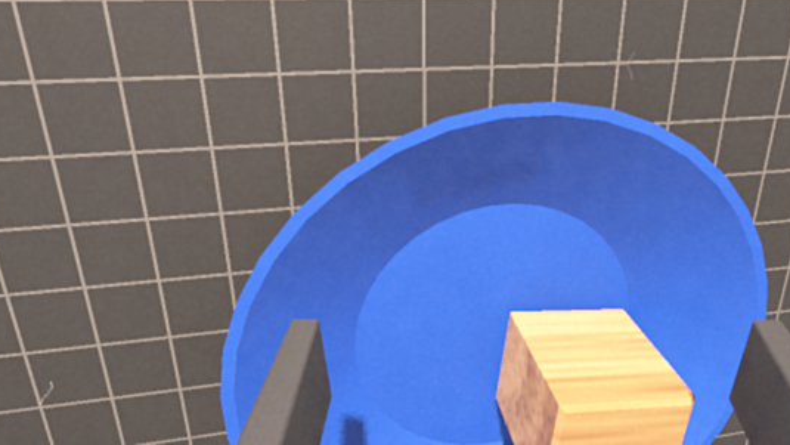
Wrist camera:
Q: What lateral offset separates the plate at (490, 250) from the gripper's fingertips?
A: left 6 mm
Q: camera to the block distance pls
A: ~146 mm
Q: Need to align with the block: what's my horizontal and vertical correction?
A: right 17 mm, down 26 mm
Q: how far is the hand from the point at (600, 330) at the finger tips
A: ~57 mm
Q: Checking: how far is the plate from my camera right now?
A: ~165 mm
